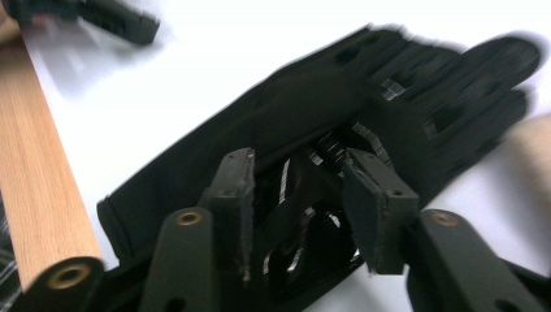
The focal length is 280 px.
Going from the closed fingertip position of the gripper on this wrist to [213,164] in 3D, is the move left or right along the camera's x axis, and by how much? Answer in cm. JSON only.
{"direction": "left", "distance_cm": 4.0}

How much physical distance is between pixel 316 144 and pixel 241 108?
51 mm

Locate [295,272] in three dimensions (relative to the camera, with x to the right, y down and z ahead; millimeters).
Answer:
(8, 45, 108)

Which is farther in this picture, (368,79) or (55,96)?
(55,96)

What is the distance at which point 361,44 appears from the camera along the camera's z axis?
17.2 centimetres

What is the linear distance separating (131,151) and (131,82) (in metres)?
0.052

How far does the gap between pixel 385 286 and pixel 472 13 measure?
17.2cm

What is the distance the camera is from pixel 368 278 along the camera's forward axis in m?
0.105

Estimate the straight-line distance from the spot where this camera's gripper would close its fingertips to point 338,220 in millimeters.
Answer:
27

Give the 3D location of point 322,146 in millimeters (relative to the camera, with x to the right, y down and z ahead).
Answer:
(24, -5, 140)

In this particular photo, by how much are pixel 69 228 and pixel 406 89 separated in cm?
20.7

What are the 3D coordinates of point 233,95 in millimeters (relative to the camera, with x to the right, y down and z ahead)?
(-25, -36, 171)

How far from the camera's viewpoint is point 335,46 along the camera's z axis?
0.576 ft

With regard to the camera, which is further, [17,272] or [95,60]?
[95,60]

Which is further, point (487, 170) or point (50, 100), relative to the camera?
point (50, 100)

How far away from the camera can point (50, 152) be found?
191 millimetres

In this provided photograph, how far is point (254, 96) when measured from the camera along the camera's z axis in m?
0.166

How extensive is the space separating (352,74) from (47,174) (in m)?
0.204

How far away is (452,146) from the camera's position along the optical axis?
0.402ft

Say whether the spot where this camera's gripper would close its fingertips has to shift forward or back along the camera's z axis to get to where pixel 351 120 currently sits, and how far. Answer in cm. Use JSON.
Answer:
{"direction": "forward", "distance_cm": 3.2}

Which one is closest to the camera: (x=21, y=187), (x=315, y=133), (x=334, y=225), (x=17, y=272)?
(x=334, y=225)

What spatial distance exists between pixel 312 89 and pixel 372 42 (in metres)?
0.052

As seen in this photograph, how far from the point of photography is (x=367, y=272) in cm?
10.6

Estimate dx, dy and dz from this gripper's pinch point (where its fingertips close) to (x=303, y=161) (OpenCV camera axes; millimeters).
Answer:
(5, -4, 22)

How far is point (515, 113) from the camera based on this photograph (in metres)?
0.126

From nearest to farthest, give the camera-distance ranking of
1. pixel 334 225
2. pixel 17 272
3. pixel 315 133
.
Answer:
pixel 334 225 < pixel 315 133 < pixel 17 272

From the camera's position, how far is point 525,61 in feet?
0.466
